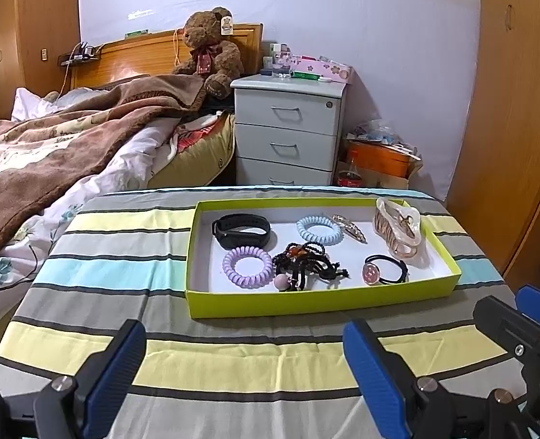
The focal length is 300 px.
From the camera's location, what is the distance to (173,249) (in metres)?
0.320

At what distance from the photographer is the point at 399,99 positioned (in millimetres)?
1265

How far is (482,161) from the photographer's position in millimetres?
949

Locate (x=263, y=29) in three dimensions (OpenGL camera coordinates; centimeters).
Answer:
(-1.2, 98.3, -130.4)

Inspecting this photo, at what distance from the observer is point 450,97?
1161 mm

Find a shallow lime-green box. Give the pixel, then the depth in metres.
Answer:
(320, 299), 0.244 metres

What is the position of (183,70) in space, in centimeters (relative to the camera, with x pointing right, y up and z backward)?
(-36.6, 67.1, -115.9)

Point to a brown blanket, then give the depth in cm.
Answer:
(7, 181), 52.7 cm

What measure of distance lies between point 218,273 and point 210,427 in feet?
0.513

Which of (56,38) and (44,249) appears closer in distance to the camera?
(44,249)

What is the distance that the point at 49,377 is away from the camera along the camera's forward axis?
16.9cm

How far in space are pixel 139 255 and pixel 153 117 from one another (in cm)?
68.7

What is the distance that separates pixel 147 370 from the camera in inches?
7.66

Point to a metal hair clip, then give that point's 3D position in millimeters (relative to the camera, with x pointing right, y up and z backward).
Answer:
(351, 227), at (101, -9, -355)

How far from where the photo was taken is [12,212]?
0.439 metres

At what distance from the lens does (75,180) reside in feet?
1.887

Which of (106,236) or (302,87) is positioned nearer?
(106,236)

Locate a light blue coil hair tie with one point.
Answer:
(320,229)

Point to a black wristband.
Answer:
[242, 229]

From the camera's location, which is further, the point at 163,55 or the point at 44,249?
the point at 163,55

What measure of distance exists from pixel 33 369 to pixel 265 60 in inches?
57.55

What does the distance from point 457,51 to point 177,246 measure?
4.937 feet

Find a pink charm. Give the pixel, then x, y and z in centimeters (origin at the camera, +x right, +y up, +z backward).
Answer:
[371,274], at (10.4, -5.4, -28.5)
